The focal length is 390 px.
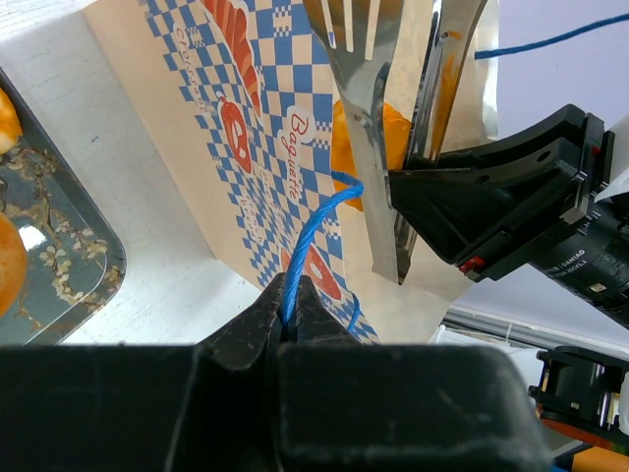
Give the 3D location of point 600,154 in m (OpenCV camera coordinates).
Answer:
(0.150, -0.044, 0.196)

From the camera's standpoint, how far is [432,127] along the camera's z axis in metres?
0.23

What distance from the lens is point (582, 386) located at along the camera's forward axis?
0.42 meters

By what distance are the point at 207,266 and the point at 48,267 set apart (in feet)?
0.56

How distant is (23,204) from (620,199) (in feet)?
1.34

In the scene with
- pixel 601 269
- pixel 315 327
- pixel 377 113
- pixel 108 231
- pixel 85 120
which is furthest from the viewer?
pixel 108 231

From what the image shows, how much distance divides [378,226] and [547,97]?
1.552 ft

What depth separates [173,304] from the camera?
0.43 m

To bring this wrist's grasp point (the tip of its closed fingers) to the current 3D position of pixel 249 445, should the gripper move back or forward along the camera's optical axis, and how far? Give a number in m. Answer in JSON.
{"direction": "back", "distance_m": 0.083}

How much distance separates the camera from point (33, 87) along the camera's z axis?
298 millimetres

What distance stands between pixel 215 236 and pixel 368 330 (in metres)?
0.20

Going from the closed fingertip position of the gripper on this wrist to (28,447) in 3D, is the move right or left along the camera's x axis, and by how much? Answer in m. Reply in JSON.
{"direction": "left", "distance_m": 0.016}

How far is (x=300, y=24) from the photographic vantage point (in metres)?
0.16

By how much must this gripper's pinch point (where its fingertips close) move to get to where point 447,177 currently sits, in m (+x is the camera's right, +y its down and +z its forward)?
(0.090, -0.054, 0.083)

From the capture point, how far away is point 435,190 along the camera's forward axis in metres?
0.24

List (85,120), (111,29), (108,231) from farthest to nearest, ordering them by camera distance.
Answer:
(108,231) > (85,120) > (111,29)

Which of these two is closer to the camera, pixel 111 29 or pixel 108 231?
pixel 111 29

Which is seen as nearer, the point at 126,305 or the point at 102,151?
the point at 102,151

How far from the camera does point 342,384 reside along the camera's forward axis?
32 millimetres

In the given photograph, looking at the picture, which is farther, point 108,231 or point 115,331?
point 115,331

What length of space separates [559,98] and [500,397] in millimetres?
645

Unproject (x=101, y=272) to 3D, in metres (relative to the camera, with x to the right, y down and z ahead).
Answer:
(-0.193, 0.031, 0.361)

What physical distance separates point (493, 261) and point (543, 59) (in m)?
0.43

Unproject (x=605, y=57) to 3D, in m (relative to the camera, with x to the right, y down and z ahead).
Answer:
(0.378, -0.230, 0.484)

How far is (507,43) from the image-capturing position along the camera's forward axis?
528 millimetres

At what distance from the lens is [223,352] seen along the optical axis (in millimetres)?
75

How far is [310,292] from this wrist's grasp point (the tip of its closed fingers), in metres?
0.03
